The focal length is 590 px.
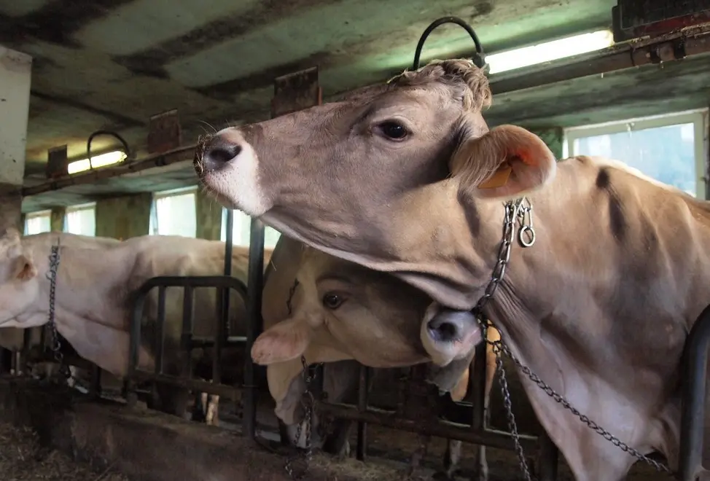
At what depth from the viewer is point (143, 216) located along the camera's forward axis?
11.2 meters

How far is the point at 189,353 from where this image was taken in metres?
3.27

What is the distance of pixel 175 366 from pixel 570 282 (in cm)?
291

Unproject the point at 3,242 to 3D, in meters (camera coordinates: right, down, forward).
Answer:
(-2.21, 0.01, 3.73)

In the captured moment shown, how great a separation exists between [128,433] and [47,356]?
164 cm

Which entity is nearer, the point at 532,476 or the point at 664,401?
the point at 664,401

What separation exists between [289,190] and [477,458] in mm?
2369

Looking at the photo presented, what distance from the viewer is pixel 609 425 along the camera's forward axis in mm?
1745

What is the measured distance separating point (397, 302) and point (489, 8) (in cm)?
258

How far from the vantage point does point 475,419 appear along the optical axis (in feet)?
7.05

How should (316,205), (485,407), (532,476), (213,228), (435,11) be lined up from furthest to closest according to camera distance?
(213,228), (435,11), (532,476), (485,407), (316,205)

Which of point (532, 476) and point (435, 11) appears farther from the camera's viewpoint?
point (435, 11)

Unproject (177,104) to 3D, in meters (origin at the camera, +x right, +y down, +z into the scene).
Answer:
(-1.91, -1.46, 6.37)

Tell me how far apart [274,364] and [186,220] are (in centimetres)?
826

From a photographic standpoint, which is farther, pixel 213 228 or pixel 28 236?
pixel 213 228

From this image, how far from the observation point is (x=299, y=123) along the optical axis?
1.69 metres

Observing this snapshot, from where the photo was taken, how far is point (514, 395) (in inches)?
164

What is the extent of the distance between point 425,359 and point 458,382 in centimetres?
41

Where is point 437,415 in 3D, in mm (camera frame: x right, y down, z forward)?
(329, 697, 2354)

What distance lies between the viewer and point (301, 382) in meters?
2.95

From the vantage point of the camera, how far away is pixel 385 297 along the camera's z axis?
226 centimetres

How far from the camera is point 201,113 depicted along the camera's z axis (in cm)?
671

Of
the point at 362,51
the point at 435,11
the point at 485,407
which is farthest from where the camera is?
the point at 362,51
